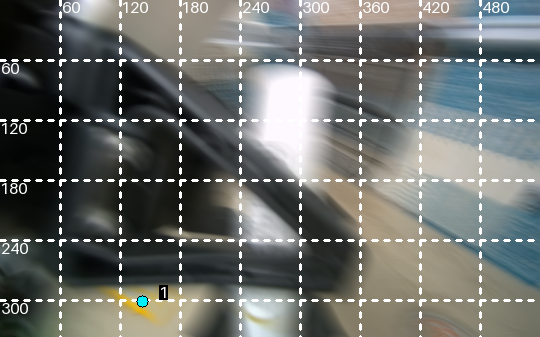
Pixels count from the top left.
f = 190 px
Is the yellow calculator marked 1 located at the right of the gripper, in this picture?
no
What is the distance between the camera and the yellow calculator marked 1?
Roughly 296 mm from the viewpoint.
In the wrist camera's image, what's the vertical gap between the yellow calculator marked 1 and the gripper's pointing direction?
222 mm down in the tool frame.
